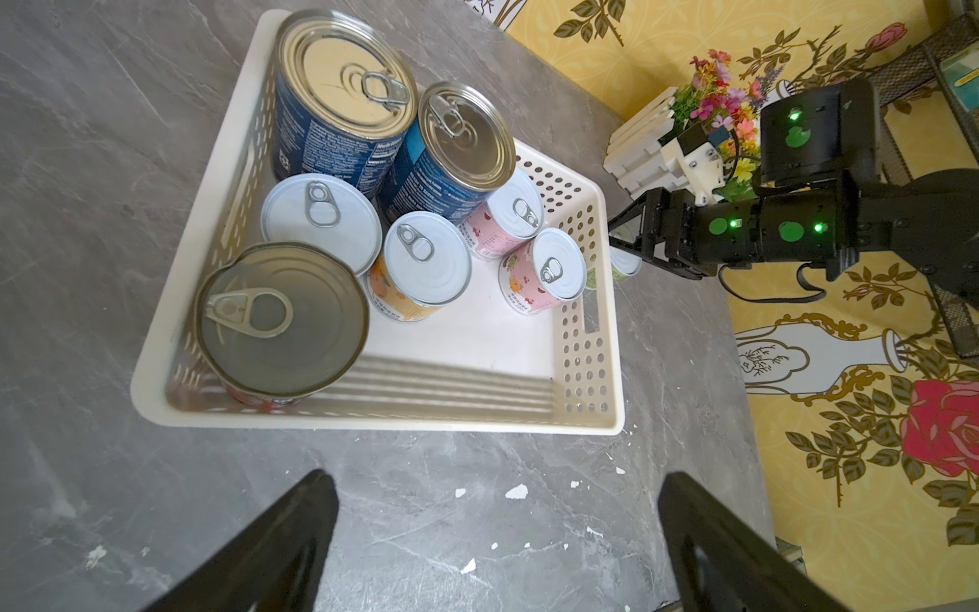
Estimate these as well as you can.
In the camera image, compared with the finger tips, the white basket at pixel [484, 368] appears higher.
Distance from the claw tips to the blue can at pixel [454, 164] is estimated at 21.2 centimeters.
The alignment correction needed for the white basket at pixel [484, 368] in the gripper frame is 0.7 centimeters to the left and 13.0 centimeters down.
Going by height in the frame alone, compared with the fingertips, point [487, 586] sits lower.
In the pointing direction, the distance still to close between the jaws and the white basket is 21.8 centimeters.
